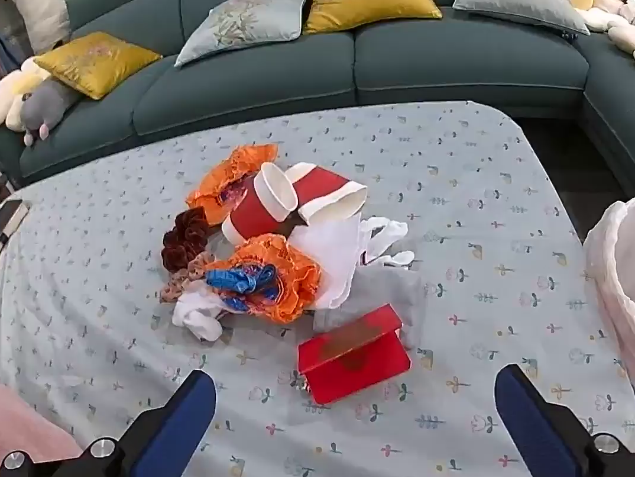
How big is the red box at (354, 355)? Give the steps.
True size ≈ 9.0 cm
Edge pixels: (305, 378), (398, 336)
Apparent size = √((398 - 305)² + (378 - 336)²) = 102 px
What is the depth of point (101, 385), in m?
0.322
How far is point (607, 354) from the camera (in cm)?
27.8
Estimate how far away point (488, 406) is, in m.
0.276
